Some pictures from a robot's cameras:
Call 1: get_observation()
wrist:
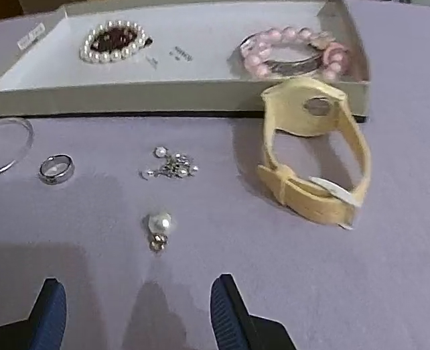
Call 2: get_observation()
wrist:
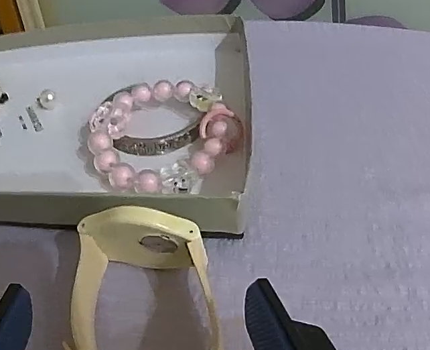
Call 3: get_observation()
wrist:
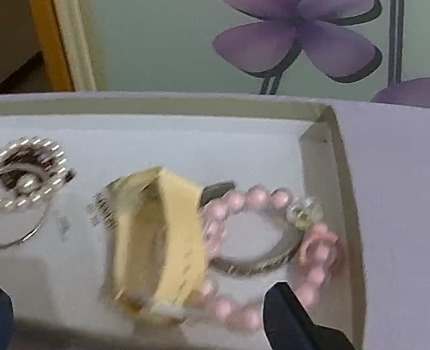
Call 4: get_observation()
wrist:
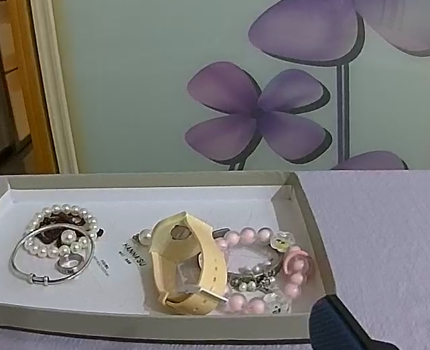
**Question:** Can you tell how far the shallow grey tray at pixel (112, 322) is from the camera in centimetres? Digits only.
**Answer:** 22.6

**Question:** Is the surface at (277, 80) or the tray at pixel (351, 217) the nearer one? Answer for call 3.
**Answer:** tray at pixel (351, 217)

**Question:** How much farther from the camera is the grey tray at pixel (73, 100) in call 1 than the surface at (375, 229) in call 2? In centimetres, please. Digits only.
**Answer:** 9.0

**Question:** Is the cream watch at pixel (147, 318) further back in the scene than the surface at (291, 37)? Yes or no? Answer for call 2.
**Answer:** No.

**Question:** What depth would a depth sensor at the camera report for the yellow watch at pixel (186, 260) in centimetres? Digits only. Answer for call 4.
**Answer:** 31.3

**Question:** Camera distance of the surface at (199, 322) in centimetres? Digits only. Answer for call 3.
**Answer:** 18.2

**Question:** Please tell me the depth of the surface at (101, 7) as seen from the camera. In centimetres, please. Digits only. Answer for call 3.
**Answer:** 65.1

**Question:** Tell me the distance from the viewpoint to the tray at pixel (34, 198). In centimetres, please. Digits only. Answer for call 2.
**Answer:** 16.8

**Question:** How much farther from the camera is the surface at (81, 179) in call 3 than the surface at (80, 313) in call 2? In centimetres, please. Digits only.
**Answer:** 13.7

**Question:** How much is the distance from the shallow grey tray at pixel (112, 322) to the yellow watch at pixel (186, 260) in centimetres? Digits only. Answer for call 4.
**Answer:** 9.6

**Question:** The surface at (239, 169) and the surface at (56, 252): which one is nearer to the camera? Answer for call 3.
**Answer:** surface at (56, 252)

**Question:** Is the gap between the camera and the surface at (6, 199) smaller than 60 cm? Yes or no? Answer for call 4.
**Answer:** Yes.

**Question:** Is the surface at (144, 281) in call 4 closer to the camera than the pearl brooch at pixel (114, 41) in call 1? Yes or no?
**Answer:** Yes.

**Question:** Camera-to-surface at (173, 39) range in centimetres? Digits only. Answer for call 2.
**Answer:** 31.1

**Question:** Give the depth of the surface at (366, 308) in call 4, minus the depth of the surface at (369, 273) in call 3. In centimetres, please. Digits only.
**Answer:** 5.7

